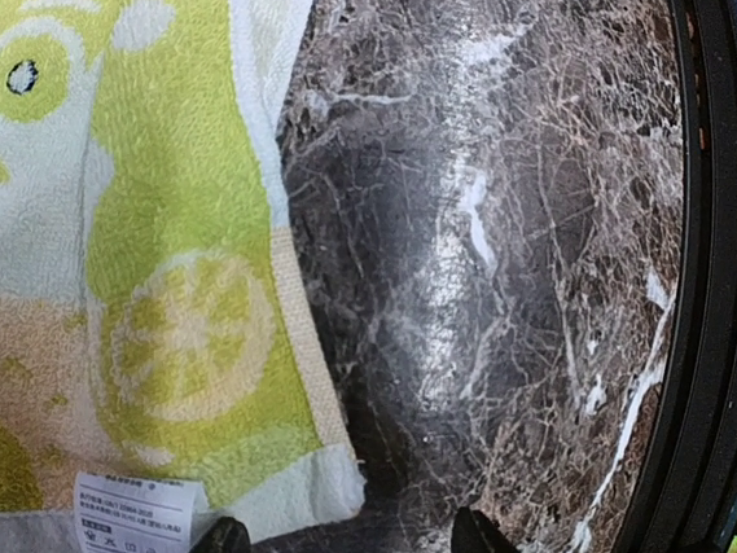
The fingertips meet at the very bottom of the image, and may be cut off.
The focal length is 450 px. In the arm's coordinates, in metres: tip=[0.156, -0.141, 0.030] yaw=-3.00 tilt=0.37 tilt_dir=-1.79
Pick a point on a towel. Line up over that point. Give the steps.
Towel: pixel (126, 330)
Spot straight below the gripper: (345, 512)
Gap right in the picture: about -0.048 m
Gap up in the picture: about 0.049 m
Picture right, in the arm's axes = (cos(yaw), sin(yaw)) = (cos(-3.00), sin(-3.00)) = (-0.990, -0.141)
Picture up, in the arm's axes = (-sin(yaw), cos(yaw)) = (0.141, -0.990)
Move = gap right * picture right + gap up * picture up = -0.048 * (-0.990, -0.141) + 0.049 * (0.141, -0.990) = (0.054, -0.042) m
Target = tip + move = (0.156, -0.141) + (0.054, -0.042) = (0.210, -0.183) m
Distance to move = sqrt(0.054^2 + (-0.042)^2) = 0.068 m
Lined up before moving (within 0.02 m)? 0.068 >= 0.02, so no
